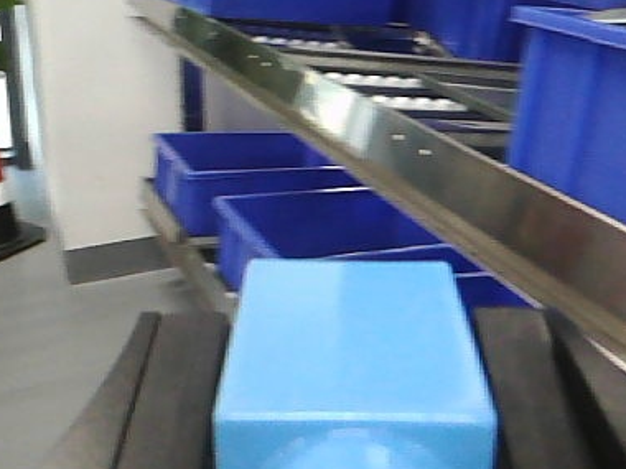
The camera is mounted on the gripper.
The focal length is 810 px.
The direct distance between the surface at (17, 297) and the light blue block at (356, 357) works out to 2.3 metres.
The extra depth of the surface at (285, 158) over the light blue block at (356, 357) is 2.0 metres.
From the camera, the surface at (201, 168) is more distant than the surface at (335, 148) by 1.1 metres.
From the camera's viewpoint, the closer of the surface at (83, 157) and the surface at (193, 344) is the surface at (193, 344).
